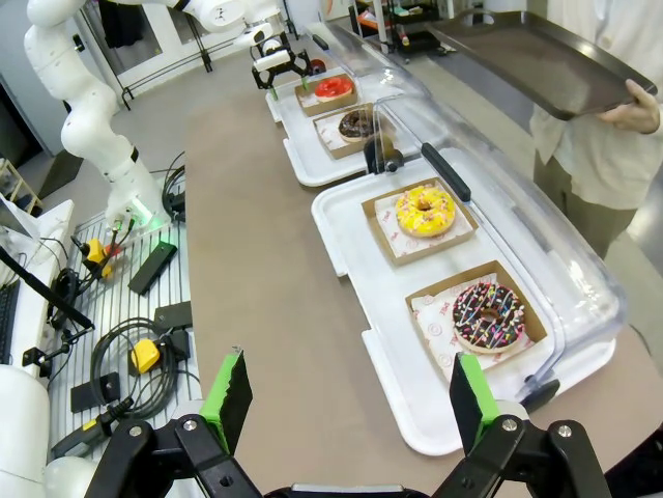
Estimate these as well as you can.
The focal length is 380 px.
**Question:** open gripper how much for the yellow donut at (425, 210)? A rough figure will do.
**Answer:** 89 mm

